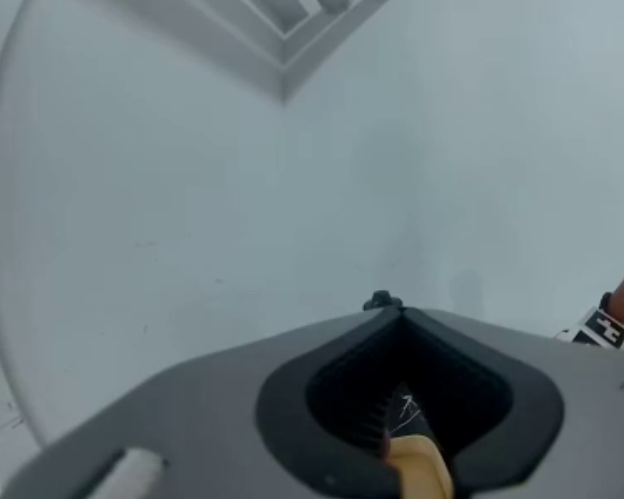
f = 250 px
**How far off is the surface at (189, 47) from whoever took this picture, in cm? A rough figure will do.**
55 cm

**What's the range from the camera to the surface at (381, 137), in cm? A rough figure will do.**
79 cm

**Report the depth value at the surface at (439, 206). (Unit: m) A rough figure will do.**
0.76 m

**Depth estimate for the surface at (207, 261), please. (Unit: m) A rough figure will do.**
0.72 m

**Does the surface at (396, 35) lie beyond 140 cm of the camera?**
No

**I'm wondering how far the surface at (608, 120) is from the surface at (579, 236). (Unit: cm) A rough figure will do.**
44 cm

